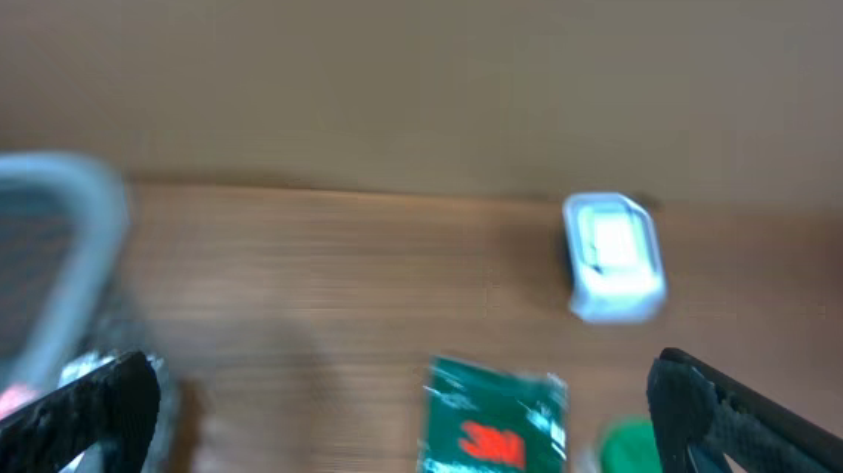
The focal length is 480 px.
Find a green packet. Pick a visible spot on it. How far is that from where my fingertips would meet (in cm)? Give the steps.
Where the fingertips would meet: at (401, 377), depth ≈ 9.5 cm
Green packet: at (496, 427), depth ≈ 46.7 cm
Ahead = object depth - fingertip depth = 46.7 - 9.5 = 37.2 cm
Right of the fingertips ≈ 8.9 cm
Down from the fingertips ≈ 18.2 cm
Distance = √(ahead² + right² + down²) = √(37.2² + 8.9² + 18.2²) = 42.4 cm
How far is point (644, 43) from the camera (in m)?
0.478
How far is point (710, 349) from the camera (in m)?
0.544
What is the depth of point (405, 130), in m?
0.585
